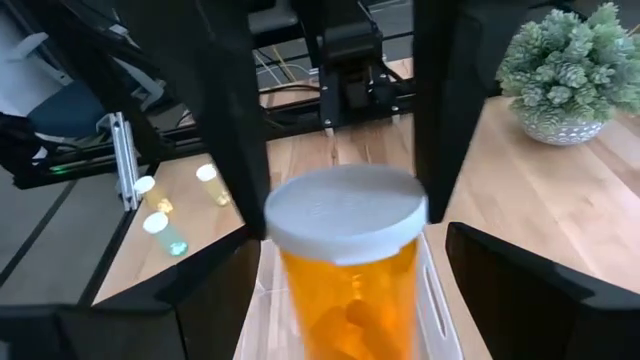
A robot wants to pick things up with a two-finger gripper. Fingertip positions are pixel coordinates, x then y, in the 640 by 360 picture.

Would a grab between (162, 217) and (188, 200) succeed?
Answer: No

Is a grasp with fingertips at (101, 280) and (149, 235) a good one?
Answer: No

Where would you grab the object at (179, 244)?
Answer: [[151, 250], [184, 222]]

